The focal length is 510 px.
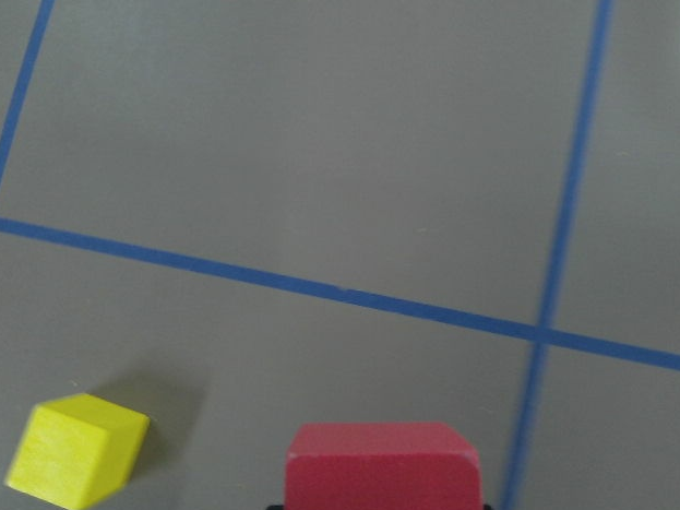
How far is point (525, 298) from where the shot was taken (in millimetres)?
352

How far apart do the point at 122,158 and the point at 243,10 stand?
148 millimetres

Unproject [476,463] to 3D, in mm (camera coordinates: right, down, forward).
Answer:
(38, 58, 139)

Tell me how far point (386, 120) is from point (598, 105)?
151 mm

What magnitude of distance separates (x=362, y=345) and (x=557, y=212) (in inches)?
6.53

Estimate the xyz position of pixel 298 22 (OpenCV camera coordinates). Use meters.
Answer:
(-0.032, -0.178, 0.387)

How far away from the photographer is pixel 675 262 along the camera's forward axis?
0.345 meters

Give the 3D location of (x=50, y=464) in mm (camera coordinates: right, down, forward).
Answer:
(-174, 126, 305)

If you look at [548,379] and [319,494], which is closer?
[319,494]

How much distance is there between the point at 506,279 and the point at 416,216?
3.03 inches

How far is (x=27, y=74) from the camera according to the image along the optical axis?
40.4 centimetres

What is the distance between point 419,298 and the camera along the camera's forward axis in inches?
14.11

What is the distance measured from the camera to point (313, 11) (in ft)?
1.270

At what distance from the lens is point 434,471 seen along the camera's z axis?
5.44 inches

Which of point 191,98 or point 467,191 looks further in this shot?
point 191,98

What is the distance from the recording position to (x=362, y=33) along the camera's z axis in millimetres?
382

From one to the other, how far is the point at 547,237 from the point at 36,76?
411 millimetres

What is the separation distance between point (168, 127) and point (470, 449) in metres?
0.335

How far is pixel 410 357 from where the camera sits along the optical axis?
35.5cm

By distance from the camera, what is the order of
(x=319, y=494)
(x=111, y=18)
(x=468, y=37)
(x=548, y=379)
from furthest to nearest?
(x=111, y=18)
(x=468, y=37)
(x=548, y=379)
(x=319, y=494)

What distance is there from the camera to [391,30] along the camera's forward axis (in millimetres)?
380

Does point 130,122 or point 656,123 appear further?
point 130,122

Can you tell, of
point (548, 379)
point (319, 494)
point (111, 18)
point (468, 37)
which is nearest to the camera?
point (319, 494)
